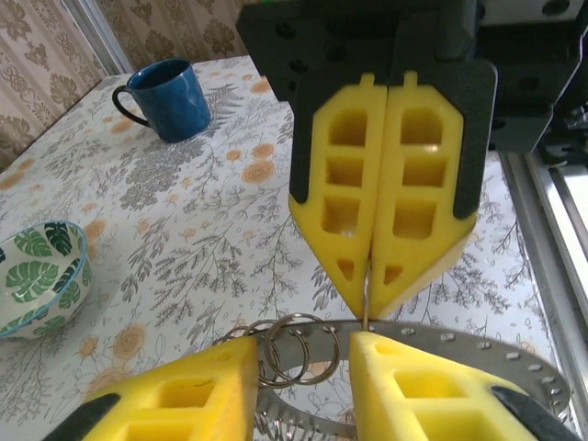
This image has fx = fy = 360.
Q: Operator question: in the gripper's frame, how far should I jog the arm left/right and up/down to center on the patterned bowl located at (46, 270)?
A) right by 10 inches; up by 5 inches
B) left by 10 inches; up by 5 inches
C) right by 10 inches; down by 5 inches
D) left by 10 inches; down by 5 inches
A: D)
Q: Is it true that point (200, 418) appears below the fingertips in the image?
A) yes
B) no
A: A)
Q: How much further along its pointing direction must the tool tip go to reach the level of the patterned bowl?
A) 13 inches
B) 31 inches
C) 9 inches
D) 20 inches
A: C)
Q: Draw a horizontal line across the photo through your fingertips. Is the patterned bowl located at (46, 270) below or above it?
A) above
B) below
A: A)
